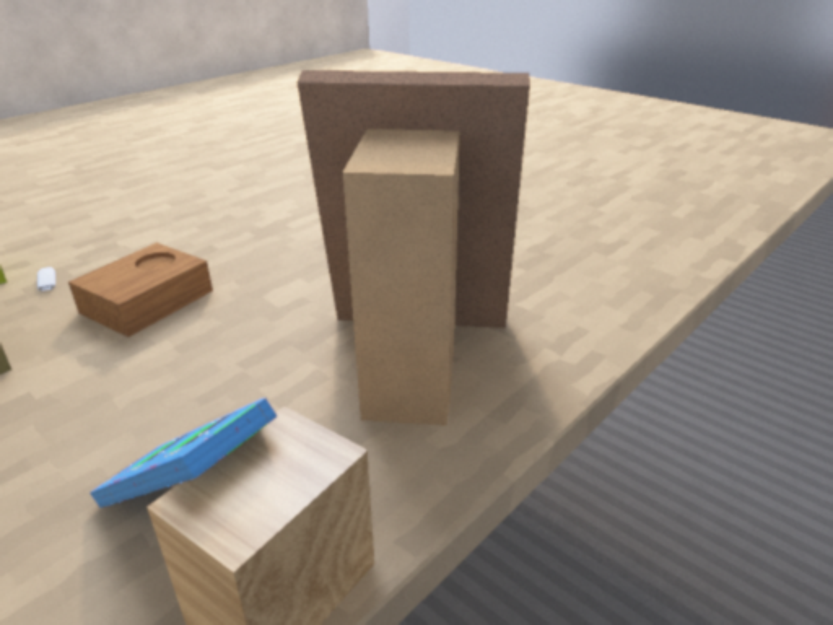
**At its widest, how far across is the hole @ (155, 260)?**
3.4 cm

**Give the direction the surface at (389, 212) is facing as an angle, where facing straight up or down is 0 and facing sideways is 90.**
90 degrees

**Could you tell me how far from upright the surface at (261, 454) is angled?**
90 degrees

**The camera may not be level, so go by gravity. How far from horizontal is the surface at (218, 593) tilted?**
90 degrees

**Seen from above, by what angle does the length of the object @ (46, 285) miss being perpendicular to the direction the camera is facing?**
64 degrees

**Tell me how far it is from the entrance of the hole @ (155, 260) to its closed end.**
0.5 cm

